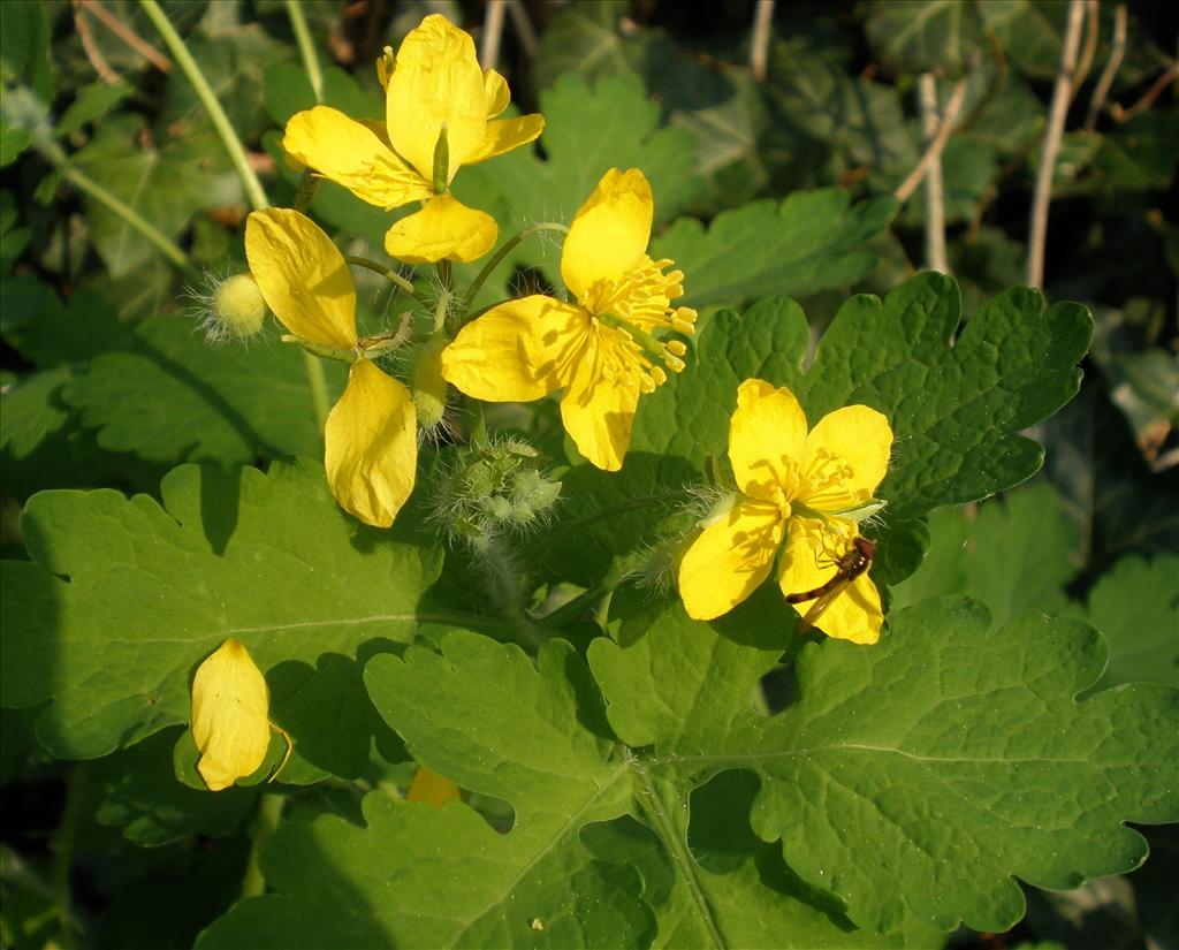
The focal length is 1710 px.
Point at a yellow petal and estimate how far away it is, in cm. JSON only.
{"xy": [372, 446], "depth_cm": 12.0}
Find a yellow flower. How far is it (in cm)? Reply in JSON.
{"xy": [369, 392], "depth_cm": 12.0}
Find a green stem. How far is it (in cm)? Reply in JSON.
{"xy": [501, 256], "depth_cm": 12.5}
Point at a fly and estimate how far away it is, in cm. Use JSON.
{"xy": [836, 583], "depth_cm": 12.6}
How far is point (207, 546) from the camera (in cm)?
13.0
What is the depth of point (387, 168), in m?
0.13
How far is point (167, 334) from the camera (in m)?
0.16
